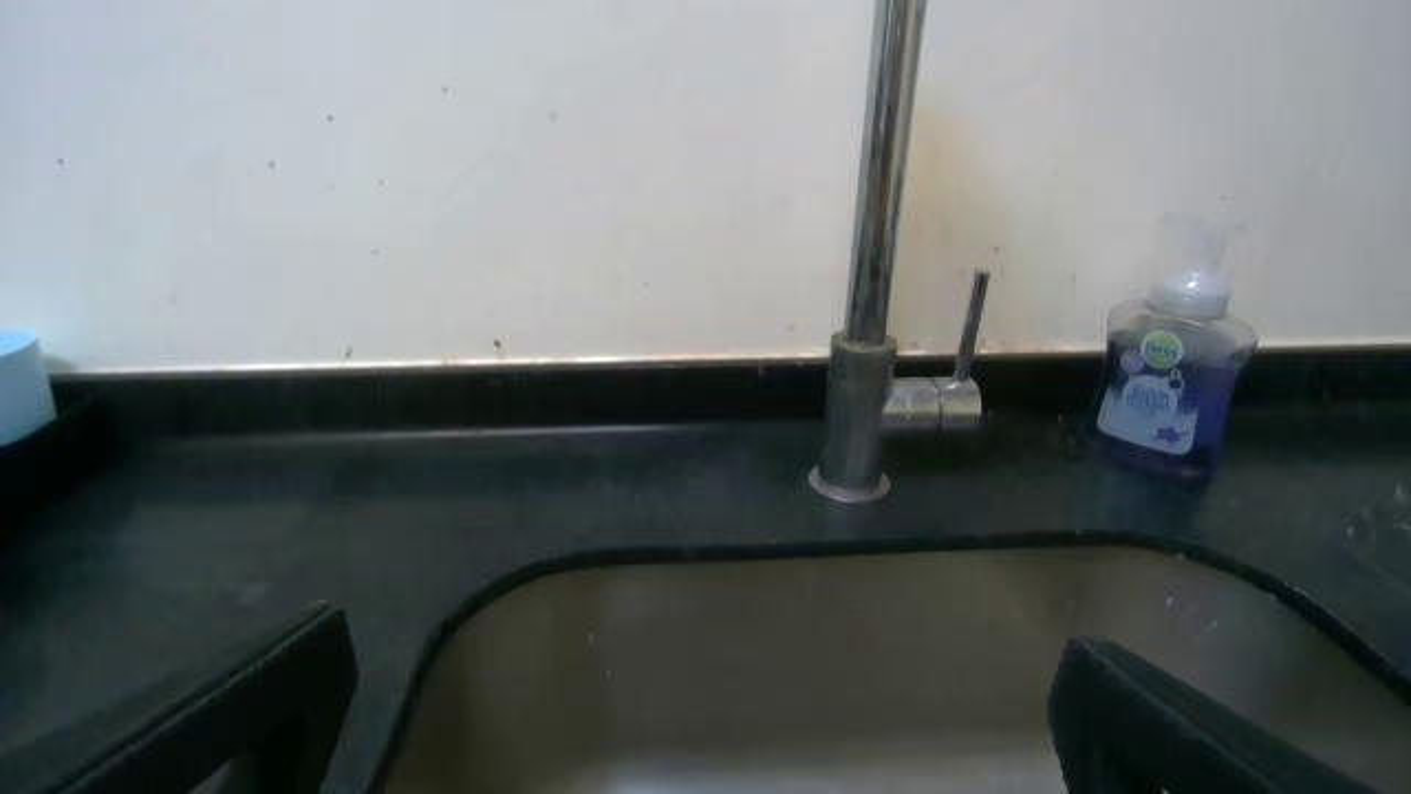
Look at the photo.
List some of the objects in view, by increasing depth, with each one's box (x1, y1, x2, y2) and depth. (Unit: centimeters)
- metal faucet: [809, 0, 988, 503], 41.4 cm
- kitchen sink: [386, 549, 1411, 794], 42.8 cm

